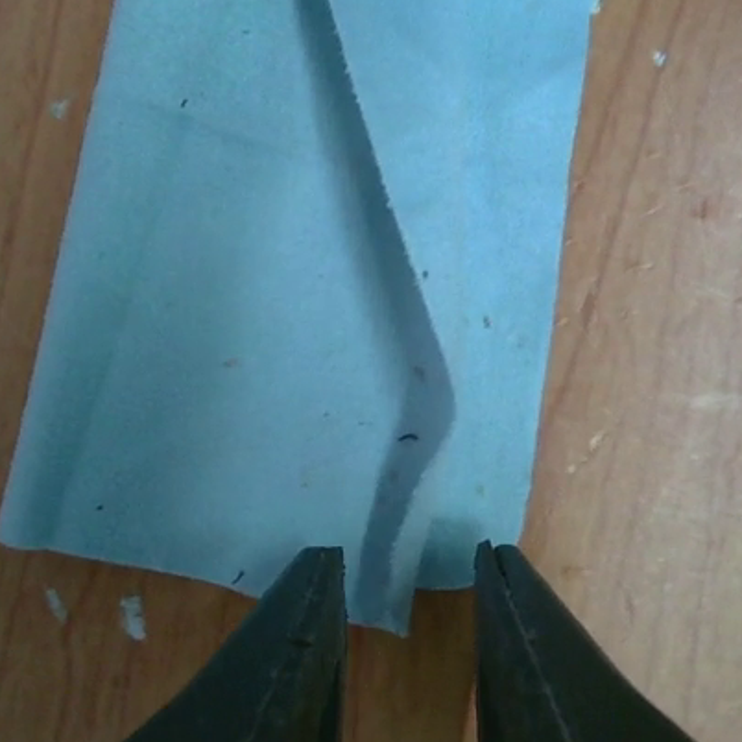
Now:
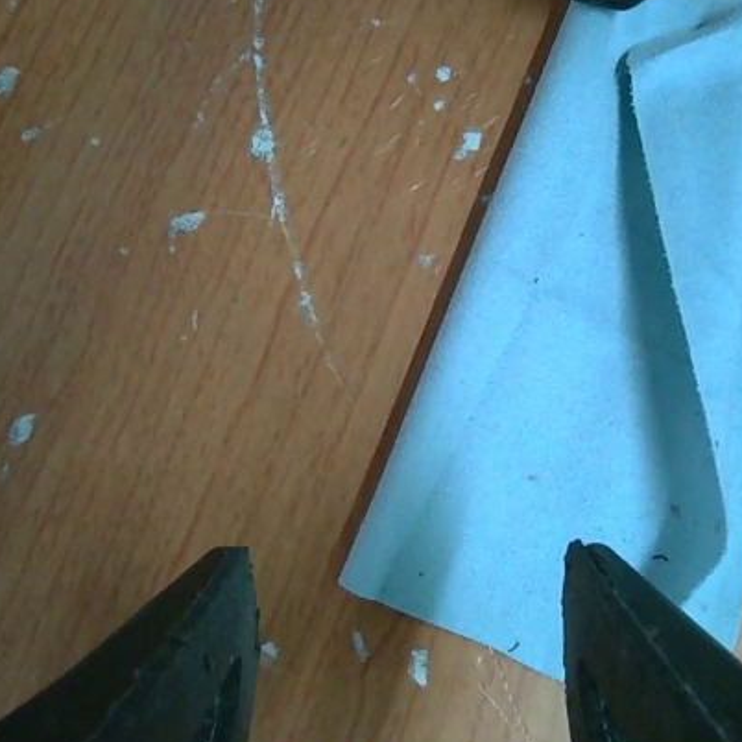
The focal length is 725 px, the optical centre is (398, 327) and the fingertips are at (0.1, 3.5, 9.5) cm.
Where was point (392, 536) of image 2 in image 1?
[50, 467]
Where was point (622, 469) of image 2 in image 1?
[346, 333]
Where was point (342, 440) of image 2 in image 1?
out of view
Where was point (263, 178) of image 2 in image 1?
out of view
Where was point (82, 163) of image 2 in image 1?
out of view
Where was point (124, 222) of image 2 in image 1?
out of view
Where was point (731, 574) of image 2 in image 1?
[510, 443]
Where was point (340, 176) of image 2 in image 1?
out of view
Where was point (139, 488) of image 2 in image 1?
out of view
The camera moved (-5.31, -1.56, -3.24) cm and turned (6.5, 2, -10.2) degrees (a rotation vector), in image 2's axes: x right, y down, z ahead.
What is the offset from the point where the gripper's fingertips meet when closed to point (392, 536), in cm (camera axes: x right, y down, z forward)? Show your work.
Match in image 1: (50, 467)
Lens distortion: small
Without the rotation = (50, 467) rotated by (-6.5, -2, 10.2) degrees = (-18, 488)
Parallax in x = -18 - 392 = -410 px
Pixels from centre = -18 - 398 = -416 px
Depth = (focal length * move right - pixels from centre * move ahead) / parallax = (725 * (-5.31) - (-416) * (-3.24)) / (-410) = (-3849.75 - 1347.84) / (-410) = -5197.59 / (-410) = 12.7 cm
Right of the camera = (x - centre x) * depth / focal length = (392 - 398) * 12.7 / 725 = -0.1 cm
Down from the camera = (y - centre y) * depth / focal length = (536 - 327) * 12.7 / 725 = 3.7 cm
Offset = (right, down, depth) - fingertips = (-0.1, 3.7, 12.7) - (0.1, 3.5, 9.5) = (-0.2, 0.2, 3.2) cm
Is that point where the fingertips would close? no
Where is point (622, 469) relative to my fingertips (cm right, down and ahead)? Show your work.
Match in image 1: (346, 333)
Lens distortion: small
Without the rotation = (346, 333) rotated by (-6.5, -2, 10.2) degrees = (313, 404)
Parallax in x = 313 - 622 = -309 px
Pixels from centre = 313 - 398 = -85 px
Depth = (focal length * move right - pixels from centre * move ahead) / parallax = (725 * (-5.31) - (-85) * (-3.24)) / (-309) = (-3849.75 - 275.4) / (-309) = -4125.15 / (-309) = 13.3 cm
Right of the camera = (x - centre x) * depth / focal length = (622 - 398) * 13.3 / 725 = 4.1 cm
Down from the camera = (y - centre y) * depth / focal length = (469 - 327) * 13.3 / 725 = 2.6 cm
Offset = (right, down, depth) - fingertips = (4.1, 2.6, 13.3) - (0.1, 3.5, 9.5) = (4.0, -0.9, 3.8) cm
Is that point where the fingertips would close? no
